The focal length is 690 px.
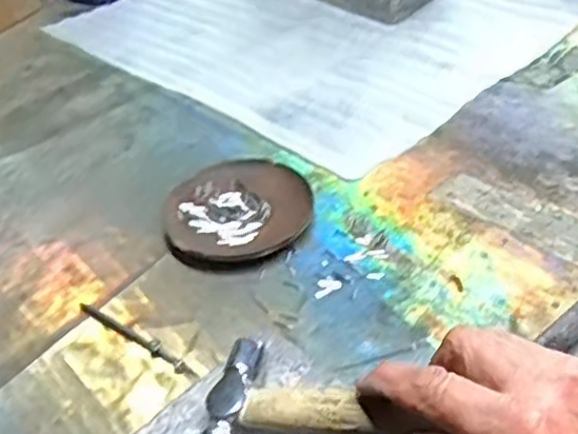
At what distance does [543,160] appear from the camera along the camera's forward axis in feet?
1.880

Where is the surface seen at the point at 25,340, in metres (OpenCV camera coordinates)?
(-0.176, 0.083, 0.469)

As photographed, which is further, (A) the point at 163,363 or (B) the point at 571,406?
(A) the point at 163,363

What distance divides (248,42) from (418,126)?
0.247 metres

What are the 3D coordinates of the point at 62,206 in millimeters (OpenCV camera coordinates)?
(-185, -8, 574)

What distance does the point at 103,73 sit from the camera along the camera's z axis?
75.2 centimetres

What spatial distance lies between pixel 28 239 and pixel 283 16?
421mm

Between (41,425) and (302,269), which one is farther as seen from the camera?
(302,269)

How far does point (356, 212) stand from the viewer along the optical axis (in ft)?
1.765

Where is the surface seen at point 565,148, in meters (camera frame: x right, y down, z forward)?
(0.239, -0.060, 0.582)

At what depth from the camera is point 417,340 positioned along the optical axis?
1.440ft

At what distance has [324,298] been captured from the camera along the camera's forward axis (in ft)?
1.566

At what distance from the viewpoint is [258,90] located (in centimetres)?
69.7

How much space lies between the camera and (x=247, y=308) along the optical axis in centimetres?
47.3

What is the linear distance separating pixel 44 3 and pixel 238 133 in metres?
0.400

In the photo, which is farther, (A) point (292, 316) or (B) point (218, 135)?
(B) point (218, 135)

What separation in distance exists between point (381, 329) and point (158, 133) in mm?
322

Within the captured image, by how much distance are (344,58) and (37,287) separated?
39.3 centimetres

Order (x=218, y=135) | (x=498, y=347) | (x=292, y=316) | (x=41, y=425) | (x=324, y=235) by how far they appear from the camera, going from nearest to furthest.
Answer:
(x=498, y=347) < (x=41, y=425) < (x=292, y=316) < (x=324, y=235) < (x=218, y=135)

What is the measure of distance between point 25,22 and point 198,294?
0.543 meters

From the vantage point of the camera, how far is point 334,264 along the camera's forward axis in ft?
1.633

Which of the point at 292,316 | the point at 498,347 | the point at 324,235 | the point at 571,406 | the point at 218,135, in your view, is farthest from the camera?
the point at 218,135

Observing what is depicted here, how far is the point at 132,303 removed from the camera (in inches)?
18.82
